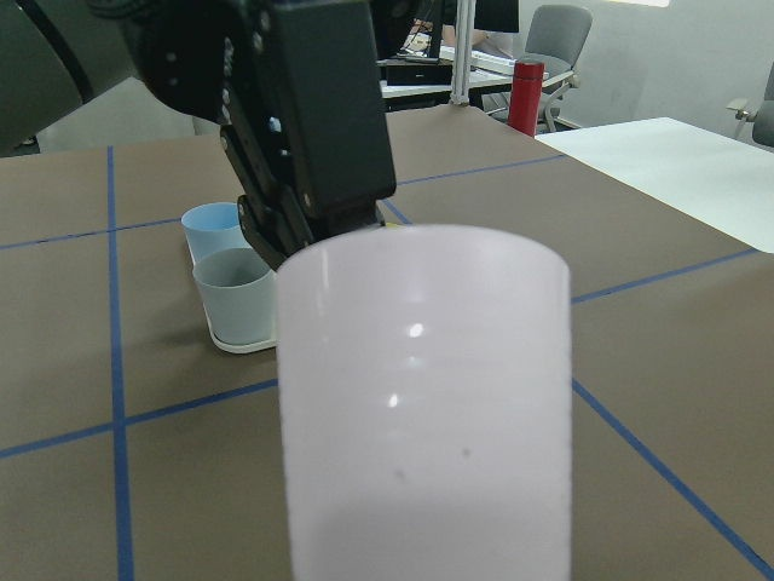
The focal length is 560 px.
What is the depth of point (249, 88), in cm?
20.5
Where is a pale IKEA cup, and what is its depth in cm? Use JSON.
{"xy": [426, 387], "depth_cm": 12.5}
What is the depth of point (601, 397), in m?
0.514
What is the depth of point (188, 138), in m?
1.142
